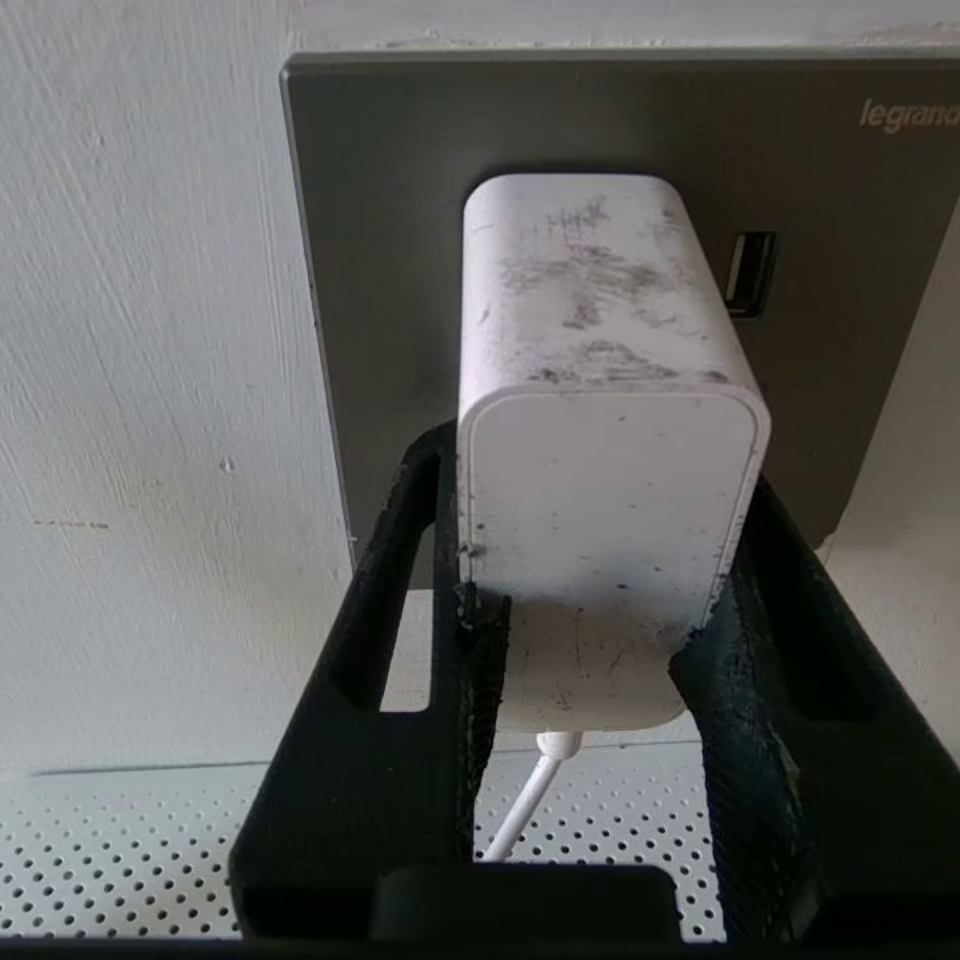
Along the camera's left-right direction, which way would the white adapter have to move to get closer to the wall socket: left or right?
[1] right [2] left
1
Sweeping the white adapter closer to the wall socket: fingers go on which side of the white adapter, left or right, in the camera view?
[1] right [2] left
2
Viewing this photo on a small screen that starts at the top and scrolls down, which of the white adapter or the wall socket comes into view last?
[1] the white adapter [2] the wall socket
1
